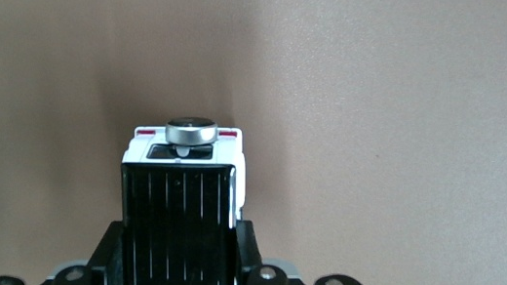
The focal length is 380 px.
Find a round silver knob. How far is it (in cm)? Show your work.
Pixel: (191, 130)
Endpoints: (165, 131), (216, 131)
Size in the image = 216 − 165 = 51 px
True size ≈ 2.0 cm
Distance = focal length × true size ÷ size in the image = 380 × 2.0 ÷ 51 = 14.9 cm
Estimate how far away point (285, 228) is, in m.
0.18
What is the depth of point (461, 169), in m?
0.17
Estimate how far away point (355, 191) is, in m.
0.18
